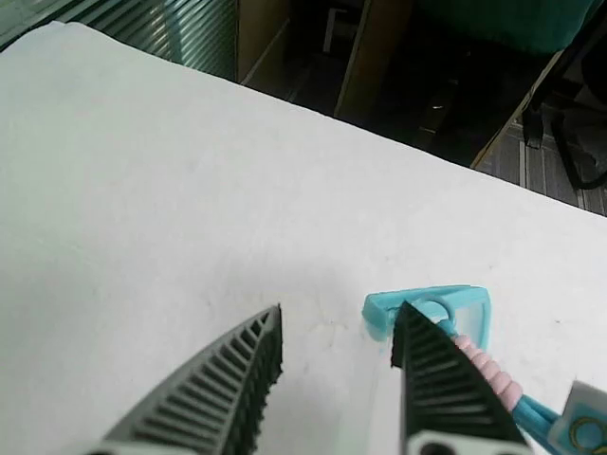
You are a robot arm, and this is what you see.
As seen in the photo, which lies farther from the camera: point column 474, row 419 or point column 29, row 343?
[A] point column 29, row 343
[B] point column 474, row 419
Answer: A
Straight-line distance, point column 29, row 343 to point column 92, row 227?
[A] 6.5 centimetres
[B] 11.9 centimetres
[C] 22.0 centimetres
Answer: B
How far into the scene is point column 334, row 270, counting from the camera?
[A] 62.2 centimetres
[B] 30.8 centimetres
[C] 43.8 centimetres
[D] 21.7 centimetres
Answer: C
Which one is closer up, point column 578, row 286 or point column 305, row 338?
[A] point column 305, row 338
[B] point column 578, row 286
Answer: A
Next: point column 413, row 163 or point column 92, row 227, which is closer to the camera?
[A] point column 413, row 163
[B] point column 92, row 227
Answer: B
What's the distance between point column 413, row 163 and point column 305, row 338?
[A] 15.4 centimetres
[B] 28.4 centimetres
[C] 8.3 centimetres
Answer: B
